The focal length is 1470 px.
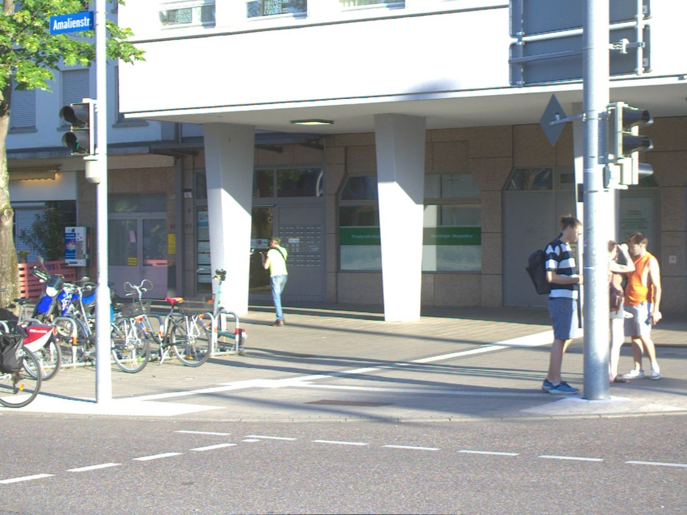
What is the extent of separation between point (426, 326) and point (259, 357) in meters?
5.66

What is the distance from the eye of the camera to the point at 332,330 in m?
26.9

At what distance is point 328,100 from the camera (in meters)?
26.4

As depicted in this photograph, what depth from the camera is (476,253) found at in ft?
107

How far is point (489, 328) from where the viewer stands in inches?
1043

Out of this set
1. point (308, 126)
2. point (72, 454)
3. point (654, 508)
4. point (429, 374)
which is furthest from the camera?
point (308, 126)

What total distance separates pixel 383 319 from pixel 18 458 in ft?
58.3

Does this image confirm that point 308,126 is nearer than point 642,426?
No

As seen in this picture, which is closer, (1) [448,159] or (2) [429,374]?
(2) [429,374]

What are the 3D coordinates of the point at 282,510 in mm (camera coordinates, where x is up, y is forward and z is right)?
(-1511, 8838, -368)

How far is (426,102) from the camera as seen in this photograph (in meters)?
26.0

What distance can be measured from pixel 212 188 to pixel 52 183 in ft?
17.6

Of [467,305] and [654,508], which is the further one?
[467,305]

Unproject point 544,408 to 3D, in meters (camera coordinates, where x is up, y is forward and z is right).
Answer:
(-1.53, 15.00, 2.05)

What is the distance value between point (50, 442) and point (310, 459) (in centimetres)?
241

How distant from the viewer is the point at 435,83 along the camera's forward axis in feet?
82.5

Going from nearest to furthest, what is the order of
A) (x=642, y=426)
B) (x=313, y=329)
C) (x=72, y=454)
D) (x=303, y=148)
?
(x=72, y=454)
(x=642, y=426)
(x=313, y=329)
(x=303, y=148)

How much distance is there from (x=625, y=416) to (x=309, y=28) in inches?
538

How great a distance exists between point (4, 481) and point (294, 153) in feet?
84.2

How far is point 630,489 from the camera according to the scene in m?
9.71

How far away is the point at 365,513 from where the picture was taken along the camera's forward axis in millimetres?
8869

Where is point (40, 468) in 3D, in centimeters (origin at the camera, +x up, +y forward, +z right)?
(-152, 1068, -220)

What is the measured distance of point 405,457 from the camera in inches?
449
